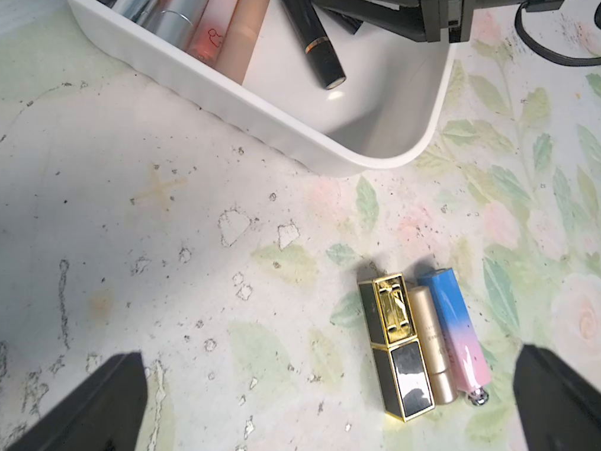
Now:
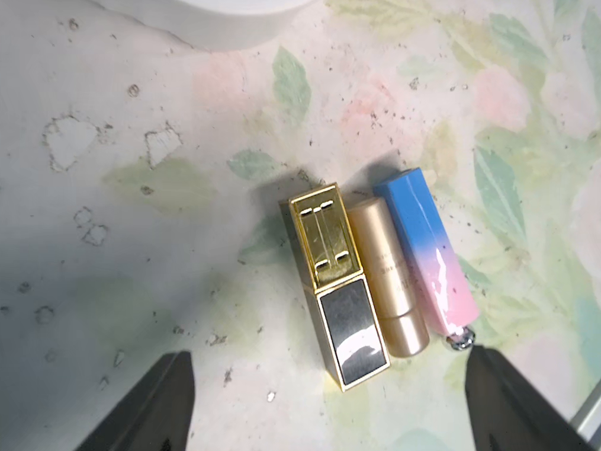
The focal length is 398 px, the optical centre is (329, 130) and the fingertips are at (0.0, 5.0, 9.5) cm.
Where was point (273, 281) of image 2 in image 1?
[352, 339]
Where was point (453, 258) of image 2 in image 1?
[473, 335]
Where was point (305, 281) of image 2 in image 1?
[377, 340]
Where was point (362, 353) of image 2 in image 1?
[417, 395]
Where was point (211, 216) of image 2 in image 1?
[314, 287]
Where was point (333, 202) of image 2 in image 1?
[399, 285]
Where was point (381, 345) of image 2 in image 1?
[428, 391]
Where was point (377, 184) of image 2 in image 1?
[421, 276]
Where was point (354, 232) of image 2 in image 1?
[412, 308]
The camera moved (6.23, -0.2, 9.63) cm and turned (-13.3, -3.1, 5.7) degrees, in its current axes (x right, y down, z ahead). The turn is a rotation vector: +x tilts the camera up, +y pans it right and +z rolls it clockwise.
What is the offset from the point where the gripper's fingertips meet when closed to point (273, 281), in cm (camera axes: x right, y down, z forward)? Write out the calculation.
In image 1: (352, 339)
Lens distortion: small
Without the rotation = (352, 339) rotated by (13.3, 3.1, -5.7) degrees = (386, 229)
Shift in x = 386 − 273 = 113 px
Pixels from centre = 386 − 329 = 57 px
Depth = (focal length × move right − pixels from centre × move ahead) / shift = (398 × 6.23 − 57 × 9.63) / 113 = (2479.54 − 548.91) / 113 = 1930.63 / 113 = 17.1 cm
Right of the camera ≈ -2.4 cm
Down from the camera ≈ 6.0 cm
Offset = (right, down, depth) − fingertips = (-2.4, 6.0, 17.1) − (0.0, 5.0, 9.5) = (-2.4, 1.0, 7.6) cm
Between the fingers? no
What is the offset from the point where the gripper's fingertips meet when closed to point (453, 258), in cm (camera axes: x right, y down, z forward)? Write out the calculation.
In image 1: (473, 335)
Lens distortion: small
Without the rotation = (473, 335) rotated by (13.3, 3.1, -5.7) degrees = (499, 217)
Shift in x = 499 − 453 = 46 px
Pixels from centre = 499 − 329 = 170 px
Depth = (focal length × move right − pixels from centre × move ahead) / shift = (398 × 6.23 − 170 × 9.63) / 46 = (2479.54 − 1637.1) / 46 = 842.44 / 46 = 18.3 cm
Right of the camera ≈ 5.7 cm
Down from the camera ≈ 5.5 cm
Offset = (right, down, depth) − fingertips = (5.7, 5.5, 18.3) − (0.0, 5.0, 9.5) = (5.7, 0.5, 8.8) cm
Between the fingers? no
